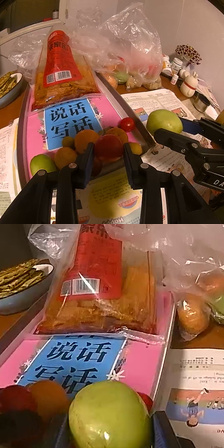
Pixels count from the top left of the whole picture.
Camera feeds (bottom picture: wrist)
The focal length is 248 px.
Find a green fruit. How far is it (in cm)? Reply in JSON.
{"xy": [110, 427], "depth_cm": 10.2}
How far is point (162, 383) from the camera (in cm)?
25.0
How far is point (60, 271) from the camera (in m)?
0.387
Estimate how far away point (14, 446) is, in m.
0.172
